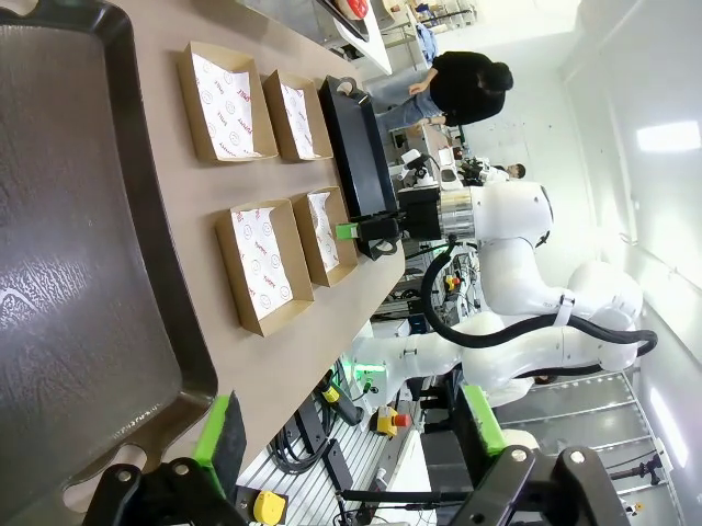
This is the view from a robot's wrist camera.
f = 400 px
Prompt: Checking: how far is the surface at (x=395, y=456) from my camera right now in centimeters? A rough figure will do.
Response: 112 cm.

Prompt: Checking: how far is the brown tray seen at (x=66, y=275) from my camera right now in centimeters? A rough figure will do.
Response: 24 cm.

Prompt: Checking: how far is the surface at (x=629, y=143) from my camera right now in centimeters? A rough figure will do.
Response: 310 cm.

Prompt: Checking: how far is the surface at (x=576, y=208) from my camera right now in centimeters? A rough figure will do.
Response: 422 cm.

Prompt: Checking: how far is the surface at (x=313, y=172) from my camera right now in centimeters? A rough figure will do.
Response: 65 cm.

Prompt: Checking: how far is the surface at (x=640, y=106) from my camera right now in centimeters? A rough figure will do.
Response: 270 cm.

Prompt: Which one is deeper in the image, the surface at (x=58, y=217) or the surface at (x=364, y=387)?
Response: The surface at (x=364, y=387).

